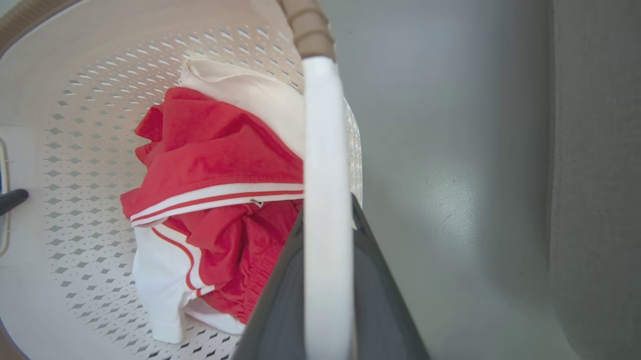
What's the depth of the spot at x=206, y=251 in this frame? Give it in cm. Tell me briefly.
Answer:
Approximately 16.8 cm.
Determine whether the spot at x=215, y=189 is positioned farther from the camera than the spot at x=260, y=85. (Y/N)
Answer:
N
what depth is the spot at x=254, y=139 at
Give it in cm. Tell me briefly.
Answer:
Around 18.2 cm.
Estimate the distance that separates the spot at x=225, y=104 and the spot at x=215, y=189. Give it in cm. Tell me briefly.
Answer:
Close to 7.1 cm.
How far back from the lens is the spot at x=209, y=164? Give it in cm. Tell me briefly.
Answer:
16.6 cm.
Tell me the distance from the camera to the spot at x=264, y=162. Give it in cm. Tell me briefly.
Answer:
Approximately 17.6 cm.
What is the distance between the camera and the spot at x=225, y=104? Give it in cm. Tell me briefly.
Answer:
Around 18.9 cm.
